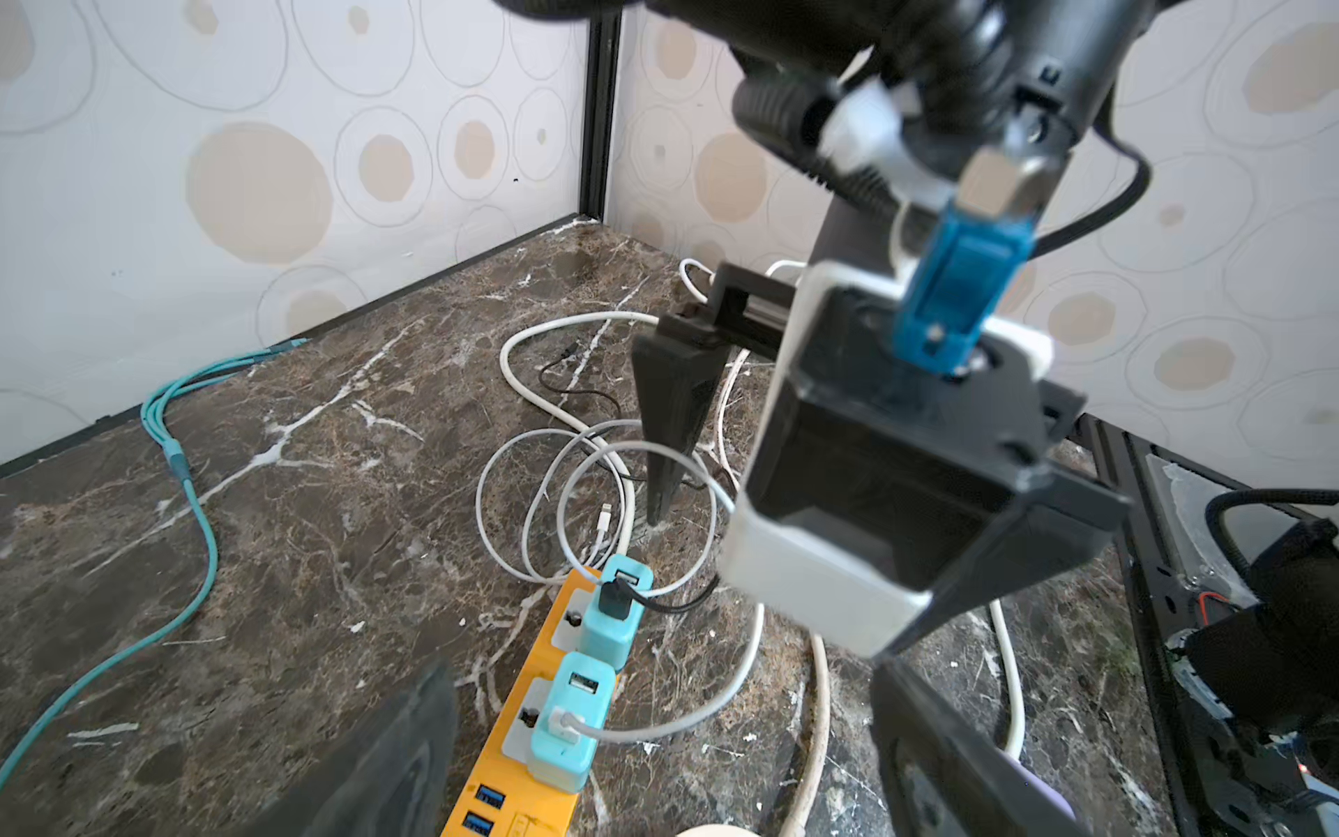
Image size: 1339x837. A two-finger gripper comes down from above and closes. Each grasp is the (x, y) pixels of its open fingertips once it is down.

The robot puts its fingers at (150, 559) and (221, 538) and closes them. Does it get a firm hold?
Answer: No

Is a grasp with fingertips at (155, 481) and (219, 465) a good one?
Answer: Yes

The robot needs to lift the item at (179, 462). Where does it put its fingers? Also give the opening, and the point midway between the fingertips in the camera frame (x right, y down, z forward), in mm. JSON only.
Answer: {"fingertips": [[158, 485], [215, 461]], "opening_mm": 30, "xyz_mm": [-314, 34, 308]}

